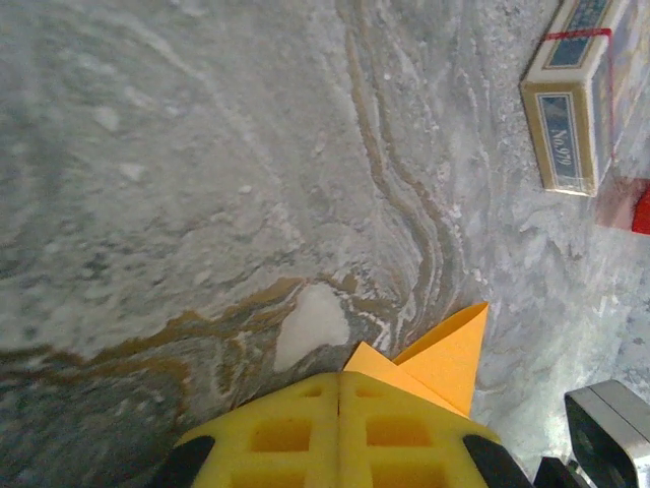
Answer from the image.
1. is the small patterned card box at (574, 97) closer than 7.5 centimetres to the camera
no
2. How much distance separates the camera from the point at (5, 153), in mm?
42 millimetres
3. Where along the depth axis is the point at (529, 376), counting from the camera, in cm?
22.8 centimetres
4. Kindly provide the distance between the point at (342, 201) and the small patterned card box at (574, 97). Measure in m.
0.087 metres
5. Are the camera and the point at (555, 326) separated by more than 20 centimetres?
yes
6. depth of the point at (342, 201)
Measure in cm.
8.1 centimetres
